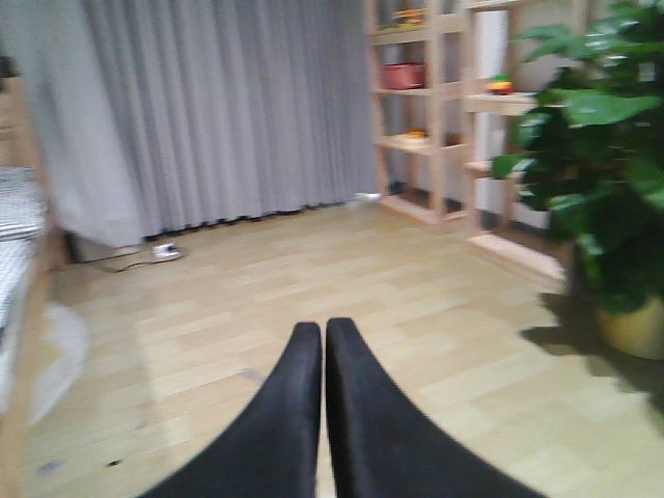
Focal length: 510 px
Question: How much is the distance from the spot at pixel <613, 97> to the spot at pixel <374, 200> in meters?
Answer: 2.41 meters

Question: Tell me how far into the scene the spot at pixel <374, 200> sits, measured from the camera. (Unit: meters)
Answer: 3.71 meters

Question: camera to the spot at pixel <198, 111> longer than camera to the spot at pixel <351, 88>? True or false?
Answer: false

